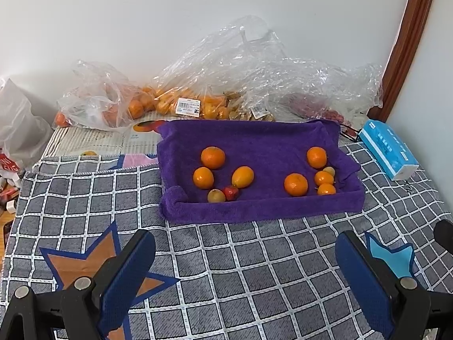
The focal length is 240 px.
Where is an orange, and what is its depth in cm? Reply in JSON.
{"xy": [296, 184], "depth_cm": 38.9}
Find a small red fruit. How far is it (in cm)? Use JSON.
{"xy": [231, 193], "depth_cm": 36.1}
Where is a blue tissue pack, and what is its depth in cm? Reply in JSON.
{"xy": [388, 148], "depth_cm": 48.1}
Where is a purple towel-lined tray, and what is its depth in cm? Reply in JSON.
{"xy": [262, 208], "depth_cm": 34.3}
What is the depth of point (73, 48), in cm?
42.0
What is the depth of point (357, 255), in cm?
9.0
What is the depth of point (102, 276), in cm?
7.1
